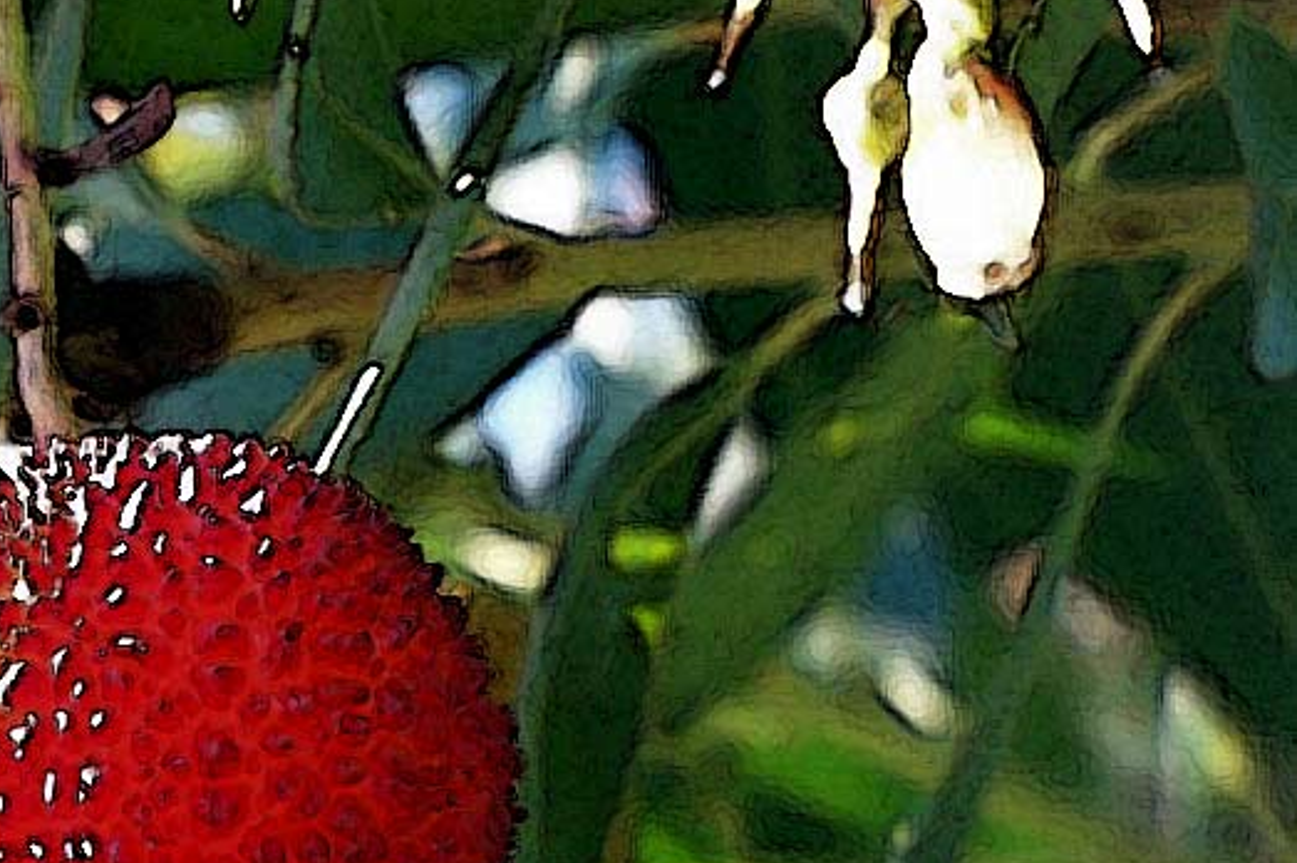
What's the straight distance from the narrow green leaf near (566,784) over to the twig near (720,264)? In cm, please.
About 2.5 centimeters.
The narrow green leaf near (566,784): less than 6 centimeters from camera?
No.
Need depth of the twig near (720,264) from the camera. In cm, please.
About 13.0 centimeters.
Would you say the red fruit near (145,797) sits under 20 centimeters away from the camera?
Yes.
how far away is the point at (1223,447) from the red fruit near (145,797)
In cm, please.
About 5.5 centimeters.
